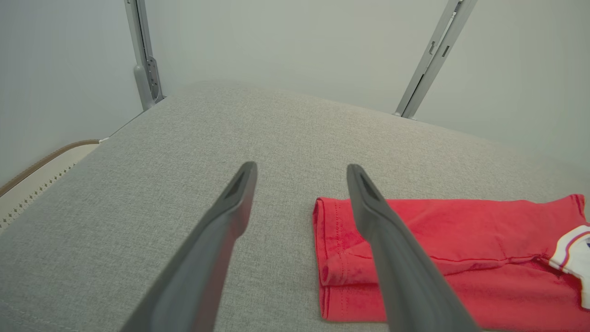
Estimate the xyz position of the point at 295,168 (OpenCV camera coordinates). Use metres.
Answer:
(0.001, 0.013, 0.300)

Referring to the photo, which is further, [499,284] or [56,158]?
[56,158]

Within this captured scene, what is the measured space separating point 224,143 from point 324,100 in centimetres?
27.5

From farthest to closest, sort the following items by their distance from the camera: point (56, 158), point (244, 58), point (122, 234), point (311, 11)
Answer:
point (244, 58) → point (311, 11) → point (56, 158) → point (122, 234)

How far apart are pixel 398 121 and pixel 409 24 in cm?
42.3

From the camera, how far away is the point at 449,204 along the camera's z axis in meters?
0.28

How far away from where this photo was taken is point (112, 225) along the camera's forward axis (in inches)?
8.32

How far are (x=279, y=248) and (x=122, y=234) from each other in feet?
0.49

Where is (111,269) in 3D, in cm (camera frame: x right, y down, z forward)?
(-16.0, 9.7, 18.6)

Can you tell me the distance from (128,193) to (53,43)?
0.52m

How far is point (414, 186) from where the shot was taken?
0.31 m

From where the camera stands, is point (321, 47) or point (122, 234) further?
point (321, 47)

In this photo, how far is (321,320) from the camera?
0.19 meters

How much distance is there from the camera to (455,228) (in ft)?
0.84

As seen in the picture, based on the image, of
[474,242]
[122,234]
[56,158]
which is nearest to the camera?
[122,234]

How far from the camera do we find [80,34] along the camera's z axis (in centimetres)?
52.3

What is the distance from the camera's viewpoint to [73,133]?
566 millimetres

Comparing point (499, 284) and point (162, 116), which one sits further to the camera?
point (162, 116)

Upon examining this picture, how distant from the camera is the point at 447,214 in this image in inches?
10.44

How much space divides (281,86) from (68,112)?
63.3 centimetres

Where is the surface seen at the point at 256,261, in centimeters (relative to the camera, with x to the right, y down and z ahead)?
(-3.6, 9.6, 20.9)

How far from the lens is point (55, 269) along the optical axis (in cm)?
18.0

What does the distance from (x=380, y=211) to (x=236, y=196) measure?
0.167 ft
